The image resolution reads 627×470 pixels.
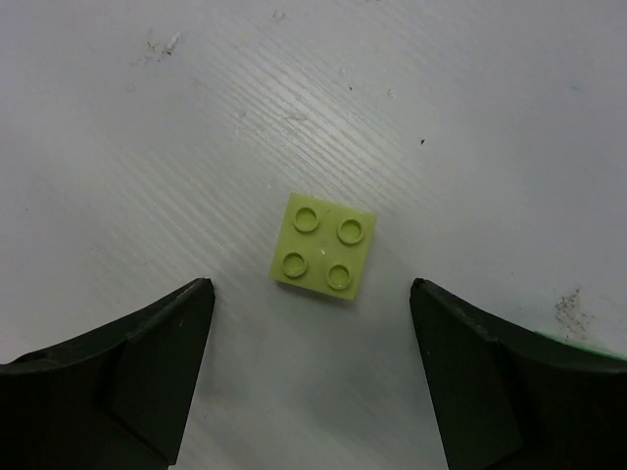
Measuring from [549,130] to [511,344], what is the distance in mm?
107

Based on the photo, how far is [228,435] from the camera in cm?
15.1

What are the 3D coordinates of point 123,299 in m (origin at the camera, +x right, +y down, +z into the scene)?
(-0.074, 0.026, 0.153)

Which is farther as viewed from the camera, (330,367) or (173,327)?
(330,367)

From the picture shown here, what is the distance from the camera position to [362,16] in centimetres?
15.2

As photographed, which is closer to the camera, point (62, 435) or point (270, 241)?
point (62, 435)

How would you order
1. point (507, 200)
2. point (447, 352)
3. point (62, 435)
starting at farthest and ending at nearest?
point (507, 200) > point (447, 352) > point (62, 435)

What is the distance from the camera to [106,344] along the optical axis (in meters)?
0.084

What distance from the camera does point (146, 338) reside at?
0.093 m

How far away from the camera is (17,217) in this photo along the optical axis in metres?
0.154

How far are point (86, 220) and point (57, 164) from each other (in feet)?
0.086

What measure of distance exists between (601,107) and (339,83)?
0.103 m

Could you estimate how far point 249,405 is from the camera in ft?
0.496

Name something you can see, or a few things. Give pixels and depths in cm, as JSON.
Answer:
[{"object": "yellow-green four-stud brick", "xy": [321, 257], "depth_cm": 13.3}]

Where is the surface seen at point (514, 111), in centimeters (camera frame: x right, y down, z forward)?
(8.1, -4.8, 15.0)

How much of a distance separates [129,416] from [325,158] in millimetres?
108

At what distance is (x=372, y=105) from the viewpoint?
0.152m

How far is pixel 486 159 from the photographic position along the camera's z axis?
15.0 cm
